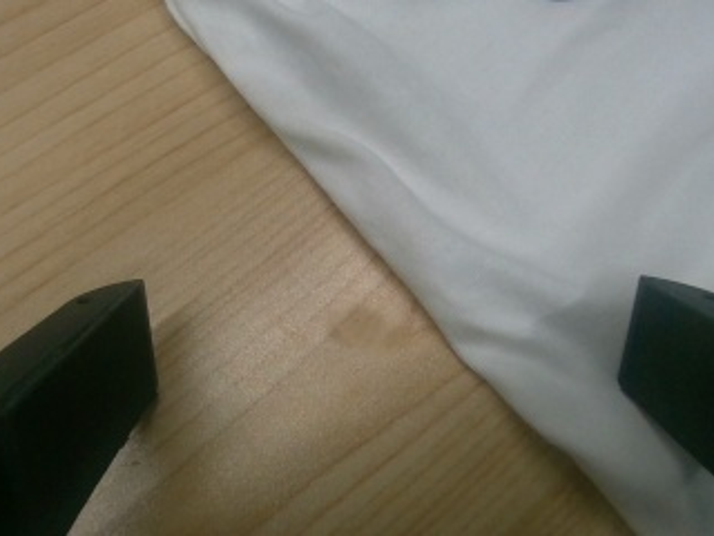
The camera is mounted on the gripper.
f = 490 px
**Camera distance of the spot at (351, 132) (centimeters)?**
about 11.9 centimeters

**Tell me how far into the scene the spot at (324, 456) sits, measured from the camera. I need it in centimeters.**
about 9.5 centimeters

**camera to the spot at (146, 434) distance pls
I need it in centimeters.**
about 9.5 centimeters

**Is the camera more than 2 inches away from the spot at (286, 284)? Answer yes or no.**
yes

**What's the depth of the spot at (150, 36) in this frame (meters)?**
about 0.128 meters

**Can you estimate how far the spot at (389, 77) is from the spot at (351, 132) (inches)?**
about 0.8 inches

